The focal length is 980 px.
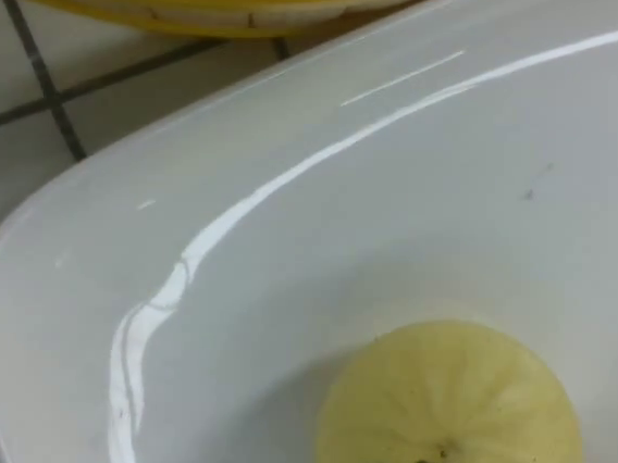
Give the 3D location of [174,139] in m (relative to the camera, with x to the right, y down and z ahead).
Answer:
(-0.026, -0.018, 0.192)

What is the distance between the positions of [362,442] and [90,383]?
0.198 ft

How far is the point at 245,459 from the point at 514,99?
9.7cm

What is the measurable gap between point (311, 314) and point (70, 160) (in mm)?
61

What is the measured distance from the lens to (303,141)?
8.00 inches

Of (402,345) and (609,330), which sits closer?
(402,345)

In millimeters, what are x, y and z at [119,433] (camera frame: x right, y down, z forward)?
(-40, 43, 209)

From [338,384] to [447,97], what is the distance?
0.07 meters

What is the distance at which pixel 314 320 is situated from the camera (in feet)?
0.69

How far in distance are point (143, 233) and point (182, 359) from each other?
1.14 inches

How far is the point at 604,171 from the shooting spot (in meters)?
0.22

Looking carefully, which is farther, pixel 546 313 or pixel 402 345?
pixel 546 313

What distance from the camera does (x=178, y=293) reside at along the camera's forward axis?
0.21m

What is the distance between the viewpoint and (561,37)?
20.9cm

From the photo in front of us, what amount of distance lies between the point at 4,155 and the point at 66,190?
0.105 ft

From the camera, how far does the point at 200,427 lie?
0.21 metres

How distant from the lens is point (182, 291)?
0.21 meters

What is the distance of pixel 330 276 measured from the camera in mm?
211

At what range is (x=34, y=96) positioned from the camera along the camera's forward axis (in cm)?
21.3

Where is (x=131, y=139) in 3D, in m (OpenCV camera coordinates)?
(-0.034, -0.017, 0.189)
